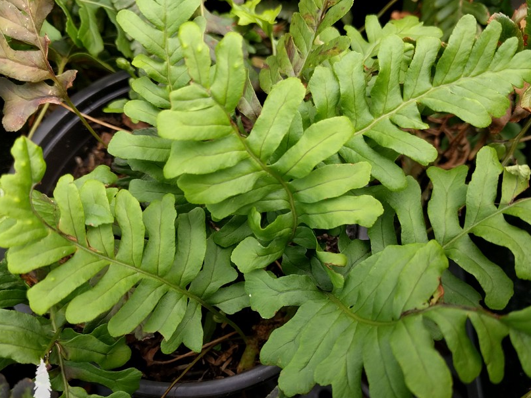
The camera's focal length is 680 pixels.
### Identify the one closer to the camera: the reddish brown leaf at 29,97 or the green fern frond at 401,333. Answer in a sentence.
Looking at the reddish brown leaf at 29,97 and the green fern frond at 401,333, the camera sits closer to the green fern frond.

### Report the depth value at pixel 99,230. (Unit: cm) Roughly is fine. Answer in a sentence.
Pixel 99,230 is at a depth of 24cm.

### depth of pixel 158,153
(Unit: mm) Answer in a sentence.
Pixel 158,153 sits 259mm from the camera.

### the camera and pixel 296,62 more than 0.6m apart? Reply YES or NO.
NO

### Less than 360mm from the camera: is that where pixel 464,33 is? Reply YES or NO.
YES

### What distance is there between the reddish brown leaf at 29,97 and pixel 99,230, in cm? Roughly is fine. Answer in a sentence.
Pixel 99,230 lies at a distance from the reddish brown leaf at 29,97 of about 9cm.

